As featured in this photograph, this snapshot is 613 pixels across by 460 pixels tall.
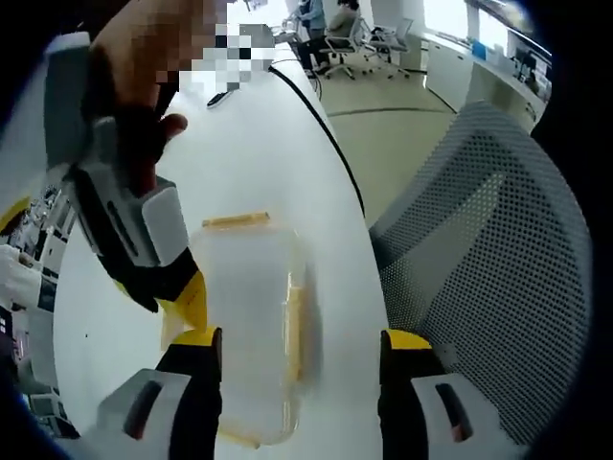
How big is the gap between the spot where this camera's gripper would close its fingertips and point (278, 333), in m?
0.078

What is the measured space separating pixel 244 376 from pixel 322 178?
0.837 feet

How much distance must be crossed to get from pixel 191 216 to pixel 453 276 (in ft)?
1.105

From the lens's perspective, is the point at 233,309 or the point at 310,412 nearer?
the point at 310,412

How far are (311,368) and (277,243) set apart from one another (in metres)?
0.139

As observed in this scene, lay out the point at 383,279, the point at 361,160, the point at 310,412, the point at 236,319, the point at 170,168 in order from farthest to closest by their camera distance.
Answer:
the point at 361,160, the point at 170,168, the point at 383,279, the point at 236,319, the point at 310,412

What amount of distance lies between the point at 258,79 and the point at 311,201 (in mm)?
610

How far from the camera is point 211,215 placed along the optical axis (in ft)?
0.884

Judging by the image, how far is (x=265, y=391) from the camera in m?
0.157

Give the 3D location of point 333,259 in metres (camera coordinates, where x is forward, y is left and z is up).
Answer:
(0.210, -0.031, -0.023)

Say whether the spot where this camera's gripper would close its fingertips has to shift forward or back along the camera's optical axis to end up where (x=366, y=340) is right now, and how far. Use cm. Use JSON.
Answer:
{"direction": "forward", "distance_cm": 4.3}

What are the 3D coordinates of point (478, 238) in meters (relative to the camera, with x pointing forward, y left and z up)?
(0.104, -0.123, 0.000)

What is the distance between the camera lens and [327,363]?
164 millimetres

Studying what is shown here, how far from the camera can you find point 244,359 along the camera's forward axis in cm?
17.5

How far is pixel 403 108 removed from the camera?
63.83 inches

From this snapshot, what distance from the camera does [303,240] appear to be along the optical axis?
0.744ft

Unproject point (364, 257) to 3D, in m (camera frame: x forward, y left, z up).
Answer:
(0.206, -0.064, -0.021)

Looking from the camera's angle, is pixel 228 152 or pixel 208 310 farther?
pixel 228 152

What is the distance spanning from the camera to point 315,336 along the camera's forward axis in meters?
0.177

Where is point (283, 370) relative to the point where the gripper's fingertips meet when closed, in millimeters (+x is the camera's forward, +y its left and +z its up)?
(42, 17, -78)

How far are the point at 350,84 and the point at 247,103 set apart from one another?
93.05 inches

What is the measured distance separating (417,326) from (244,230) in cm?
22.7

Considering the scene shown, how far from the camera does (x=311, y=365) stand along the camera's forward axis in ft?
0.541

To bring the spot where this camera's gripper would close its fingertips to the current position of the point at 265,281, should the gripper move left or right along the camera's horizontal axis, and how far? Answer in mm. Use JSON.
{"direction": "left", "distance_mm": 38}

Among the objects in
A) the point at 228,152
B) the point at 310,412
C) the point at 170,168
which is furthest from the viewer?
the point at 170,168

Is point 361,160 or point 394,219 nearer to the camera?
point 394,219

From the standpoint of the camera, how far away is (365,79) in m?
2.058
